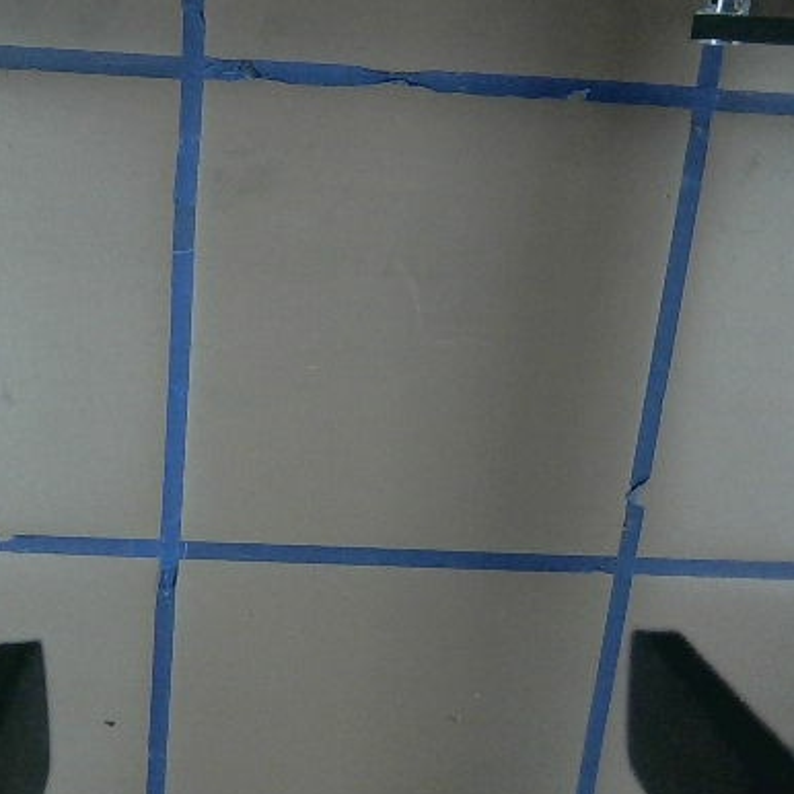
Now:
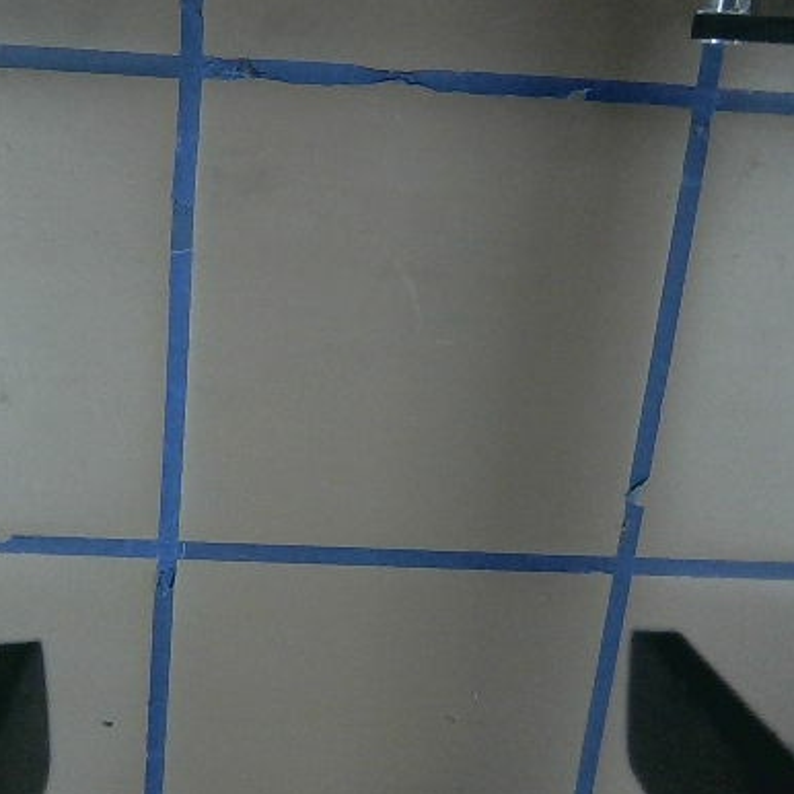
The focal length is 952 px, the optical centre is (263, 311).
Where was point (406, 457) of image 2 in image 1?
[407, 457]
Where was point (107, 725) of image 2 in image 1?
[109, 724]
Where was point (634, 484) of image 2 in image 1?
[635, 484]
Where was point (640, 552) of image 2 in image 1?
[641, 552]
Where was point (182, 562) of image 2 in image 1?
[184, 562]
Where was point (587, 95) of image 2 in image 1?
[587, 96]
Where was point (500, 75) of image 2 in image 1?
[501, 75]
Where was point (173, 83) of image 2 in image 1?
[175, 84]
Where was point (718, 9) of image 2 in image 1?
[718, 10]
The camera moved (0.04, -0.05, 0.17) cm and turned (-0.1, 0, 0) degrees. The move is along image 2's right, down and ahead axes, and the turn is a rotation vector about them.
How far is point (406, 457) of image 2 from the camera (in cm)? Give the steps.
Same point in image 1: (407, 457)
Lens distortion: small
With the camera's turn undone = (407, 457) rotated by (0.1, 0, 0) degrees = (407, 455)
Shift in y = 455 - 457 = -2 px, too small to triangulate
Depth ≈ 47.9 cm
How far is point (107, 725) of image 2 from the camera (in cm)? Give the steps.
Same point in image 1: (109, 724)
Lens distortion: small
With the camera's turn undone = (109, 724) rotated by (0.1, 0, 0) degrees = (109, 722)
Shift in y = 722 - 725 = -3 px, too small to triangulate
Depth ≈ 51.0 cm
